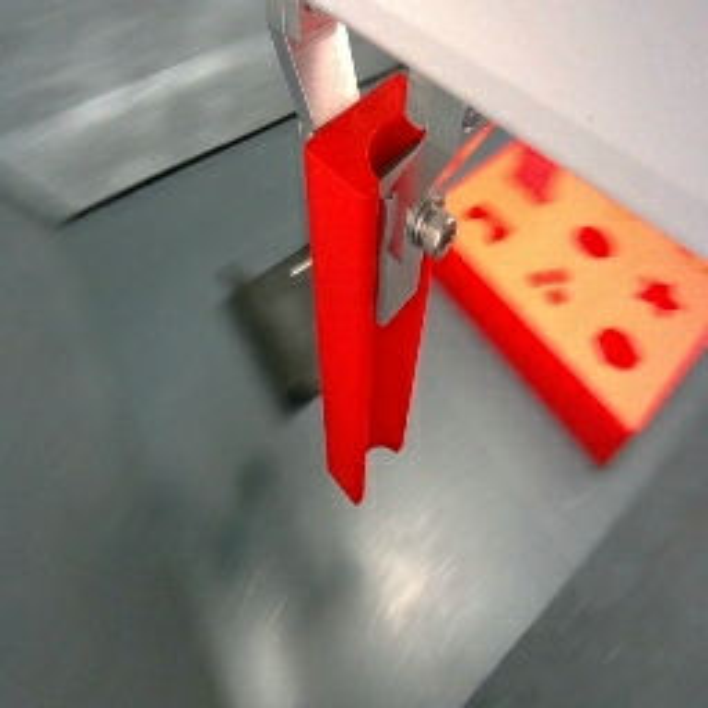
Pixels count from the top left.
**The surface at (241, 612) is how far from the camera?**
30.5 centimetres

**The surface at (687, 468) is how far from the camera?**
33.7 centimetres

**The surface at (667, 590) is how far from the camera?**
27.1 centimetres

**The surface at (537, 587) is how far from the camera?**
31.7 centimetres

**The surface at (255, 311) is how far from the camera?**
38.8 centimetres

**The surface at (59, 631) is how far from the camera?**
23.9 centimetres

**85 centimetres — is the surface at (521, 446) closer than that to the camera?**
yes

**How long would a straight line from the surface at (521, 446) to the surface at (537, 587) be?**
8.7 centimetres

